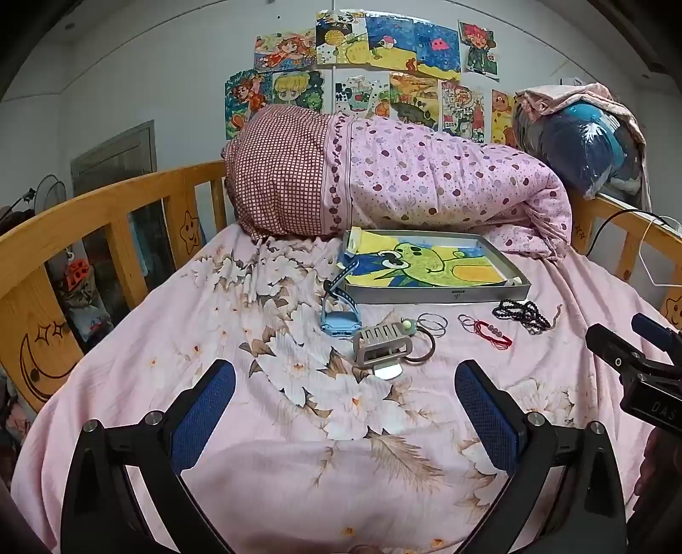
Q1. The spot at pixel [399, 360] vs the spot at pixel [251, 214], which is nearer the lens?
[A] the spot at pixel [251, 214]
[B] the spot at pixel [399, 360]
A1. B

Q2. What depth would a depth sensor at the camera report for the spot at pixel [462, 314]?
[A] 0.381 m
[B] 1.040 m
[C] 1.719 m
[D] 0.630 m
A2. A

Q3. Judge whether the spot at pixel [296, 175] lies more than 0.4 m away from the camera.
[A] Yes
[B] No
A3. A

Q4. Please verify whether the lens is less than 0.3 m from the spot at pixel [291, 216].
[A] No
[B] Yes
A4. A

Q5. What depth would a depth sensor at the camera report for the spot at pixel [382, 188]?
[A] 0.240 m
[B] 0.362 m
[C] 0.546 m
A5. C

